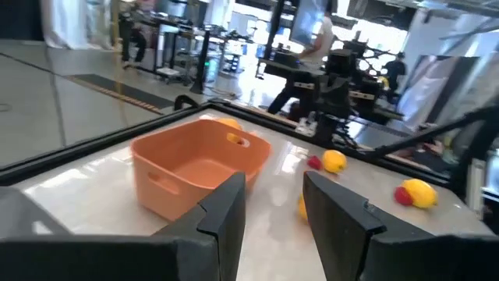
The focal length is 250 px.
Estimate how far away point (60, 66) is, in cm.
373.2
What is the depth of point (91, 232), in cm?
27.8
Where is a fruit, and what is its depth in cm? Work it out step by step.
Pixel: (333, 157)
Edges: (322, 161), (346, 161)
Apparent size = 346 - 322 = 24 px
Actual size ~ 5.3 cm
Distance from the camera = focal length * actual size / apparent size = 250 * 5.3 / 24 = 55.2 cm
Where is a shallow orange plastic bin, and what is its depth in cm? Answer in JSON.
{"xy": [188, 158], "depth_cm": 45.1}
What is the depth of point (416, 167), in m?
0.728
